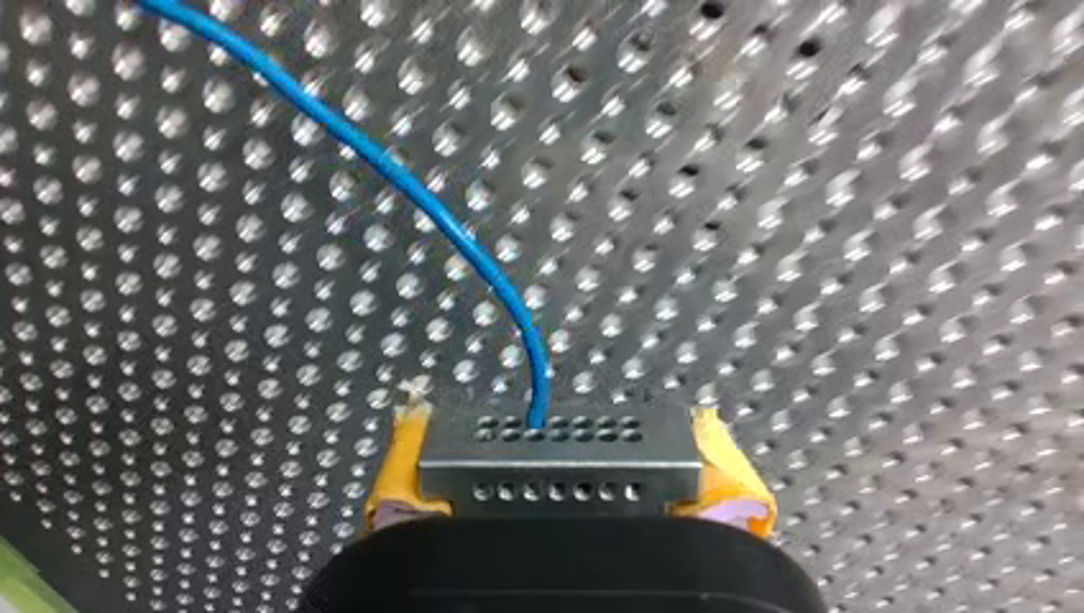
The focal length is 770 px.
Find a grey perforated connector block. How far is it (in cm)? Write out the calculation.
Location: (607, 463)
Edge pixels: (423, 457), (699, 457)
Apparent size = 699 − 423 = 276 px
Real size ≈ 3.9 cm
Distance = focal length × real size ÷ apparent size = 770 × 3.9 ÷ 276 = 10.9 cm
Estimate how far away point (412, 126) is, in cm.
23.3
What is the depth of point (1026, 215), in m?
0.22
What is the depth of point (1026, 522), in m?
0.29
